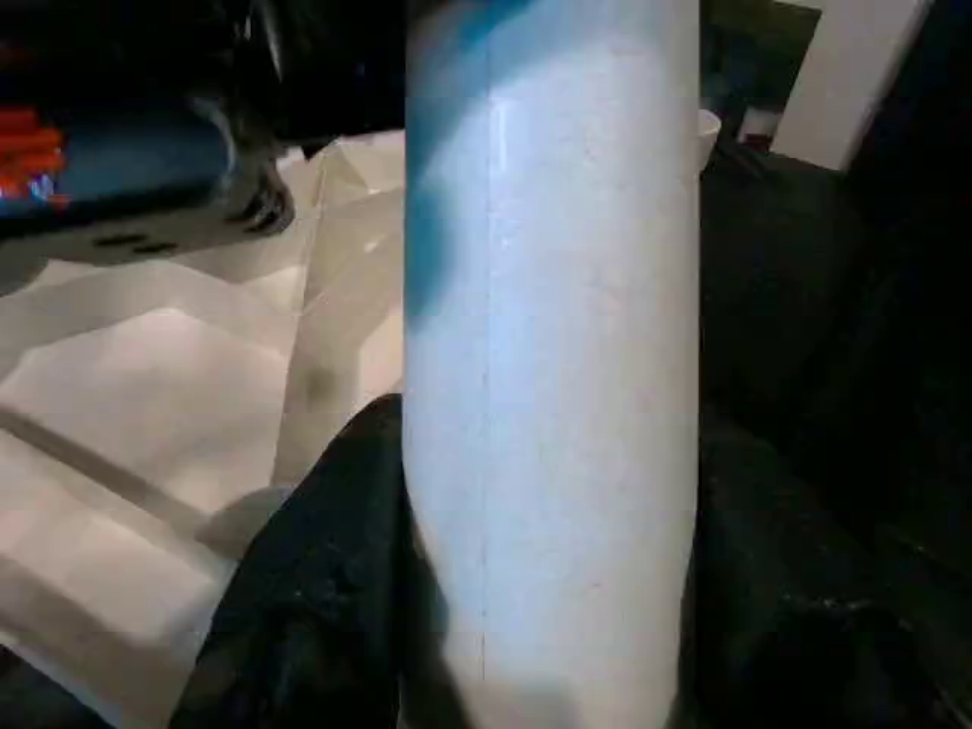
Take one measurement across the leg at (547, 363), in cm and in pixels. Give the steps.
Real size ≈ 4.0 cm
Opposite edges: (406, 363), (698, 365)
Apparent size = √((698 - 406)² + (365 - 363)²) = 292 px
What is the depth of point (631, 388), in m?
0.074
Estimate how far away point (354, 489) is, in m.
0.076
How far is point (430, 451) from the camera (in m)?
0.080
